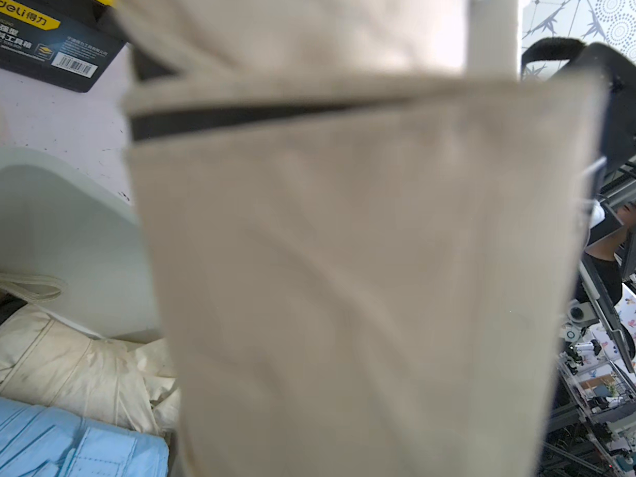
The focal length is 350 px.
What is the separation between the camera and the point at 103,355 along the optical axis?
24.3cm

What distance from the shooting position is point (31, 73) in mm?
390

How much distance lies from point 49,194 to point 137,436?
14.5cm

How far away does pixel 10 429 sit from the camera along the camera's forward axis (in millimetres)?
188

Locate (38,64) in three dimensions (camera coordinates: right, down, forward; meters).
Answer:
(-0.309, -0.181, 0.386)

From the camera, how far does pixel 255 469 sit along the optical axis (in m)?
0.055

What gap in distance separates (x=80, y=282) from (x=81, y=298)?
1.2 cm

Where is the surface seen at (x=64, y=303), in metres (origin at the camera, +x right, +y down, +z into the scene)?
(-0.170, 0.040, 0.242)

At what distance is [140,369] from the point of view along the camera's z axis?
0.822 feet

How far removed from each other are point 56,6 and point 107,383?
338 mm

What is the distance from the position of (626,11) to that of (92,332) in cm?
79.0

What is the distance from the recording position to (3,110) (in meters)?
0.354

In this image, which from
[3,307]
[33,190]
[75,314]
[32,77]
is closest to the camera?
[33,190]

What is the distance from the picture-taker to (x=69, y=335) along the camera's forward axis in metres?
0.236

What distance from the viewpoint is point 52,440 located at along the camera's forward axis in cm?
19.5

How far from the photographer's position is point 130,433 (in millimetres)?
222

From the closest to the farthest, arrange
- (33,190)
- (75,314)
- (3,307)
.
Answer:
(33,190) < (3,307) < (75,314)

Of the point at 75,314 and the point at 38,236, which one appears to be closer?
the point at 38,236

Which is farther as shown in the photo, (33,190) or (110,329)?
(110,329)

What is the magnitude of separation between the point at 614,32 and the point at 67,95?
2.622 feet

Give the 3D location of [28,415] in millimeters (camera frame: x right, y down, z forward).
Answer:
(-154, 88, 196)

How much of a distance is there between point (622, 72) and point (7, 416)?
344 millimetres

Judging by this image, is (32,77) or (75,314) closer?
(75,314)
